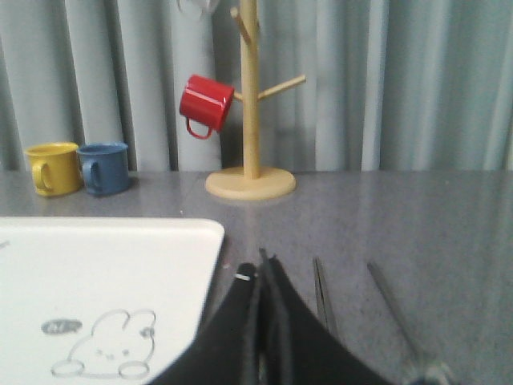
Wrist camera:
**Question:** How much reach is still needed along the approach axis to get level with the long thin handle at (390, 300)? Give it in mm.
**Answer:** about 189mm

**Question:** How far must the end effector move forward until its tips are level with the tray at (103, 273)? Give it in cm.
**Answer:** about 23.4cm

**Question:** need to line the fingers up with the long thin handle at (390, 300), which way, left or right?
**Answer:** right

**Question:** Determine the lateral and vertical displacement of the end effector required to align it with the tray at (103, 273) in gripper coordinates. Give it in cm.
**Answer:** 15.2cm left, 14.8cm down

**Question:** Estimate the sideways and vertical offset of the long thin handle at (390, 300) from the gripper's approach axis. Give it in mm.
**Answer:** 114mm right, 144mm down

